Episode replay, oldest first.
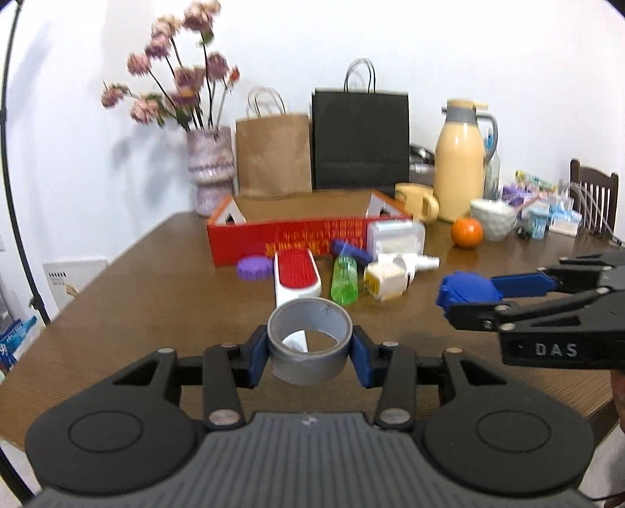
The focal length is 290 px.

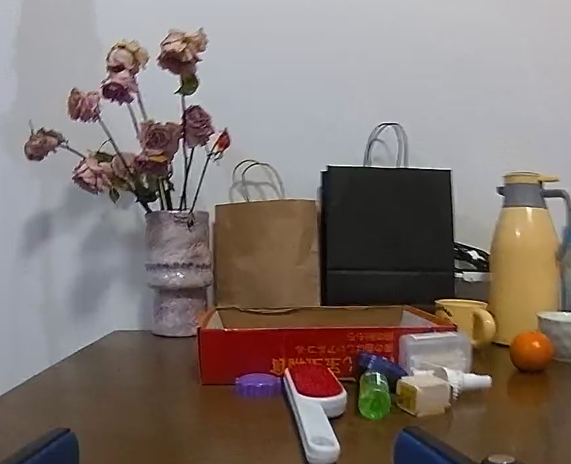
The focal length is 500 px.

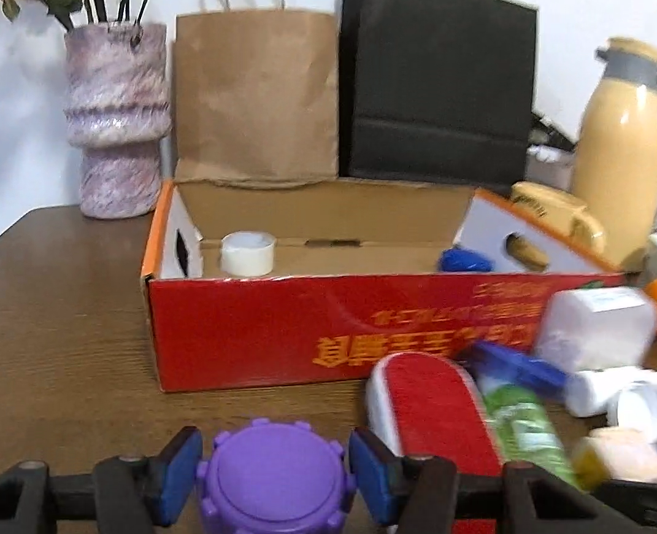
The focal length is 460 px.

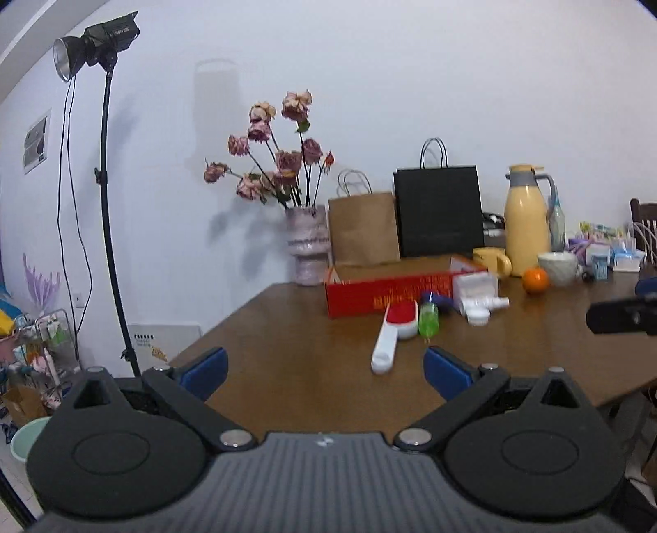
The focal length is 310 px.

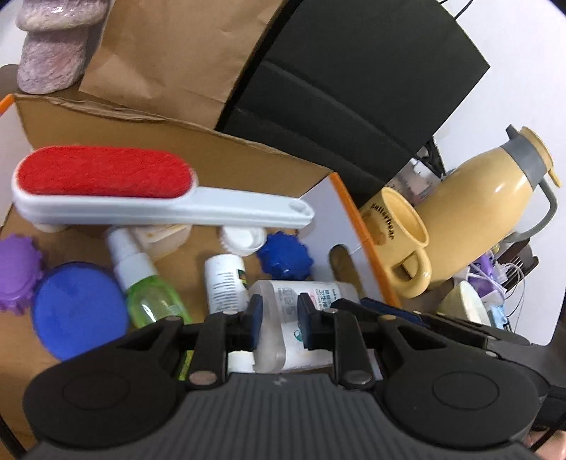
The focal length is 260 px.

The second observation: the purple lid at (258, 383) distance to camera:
53.3 cm.
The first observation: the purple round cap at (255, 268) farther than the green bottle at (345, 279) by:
6.8 cm.
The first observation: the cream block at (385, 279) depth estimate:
34.2 cm.
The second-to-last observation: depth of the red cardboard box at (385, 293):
56.7 cm.
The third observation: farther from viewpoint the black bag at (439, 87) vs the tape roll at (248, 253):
The black bag.
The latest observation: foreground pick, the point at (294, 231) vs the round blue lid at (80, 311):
The round blue lid at (80, 311).
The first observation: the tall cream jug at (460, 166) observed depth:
60.6 cm.
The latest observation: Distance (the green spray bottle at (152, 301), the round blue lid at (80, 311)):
5.0 cm.
